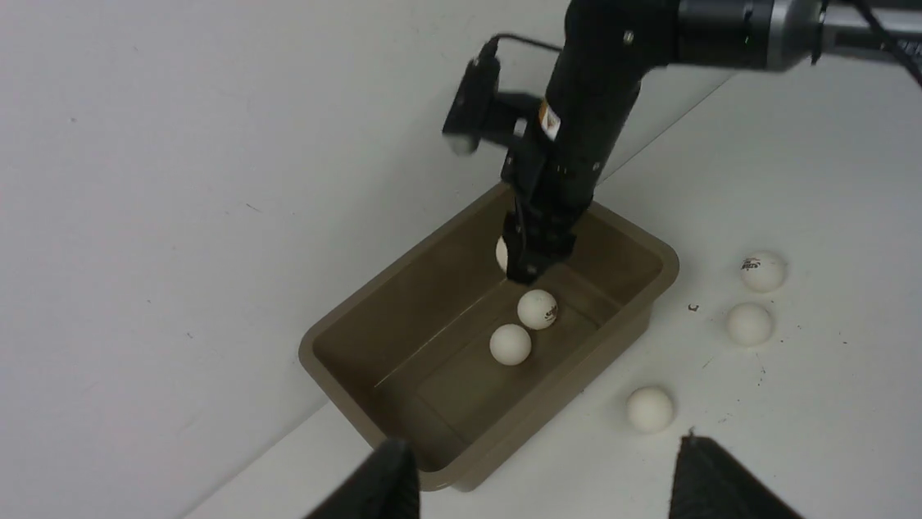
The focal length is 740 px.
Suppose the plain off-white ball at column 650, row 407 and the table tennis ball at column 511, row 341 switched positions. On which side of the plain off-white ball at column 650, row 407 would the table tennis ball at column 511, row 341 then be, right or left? Right.
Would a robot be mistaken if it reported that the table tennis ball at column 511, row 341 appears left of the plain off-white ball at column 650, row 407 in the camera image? No.
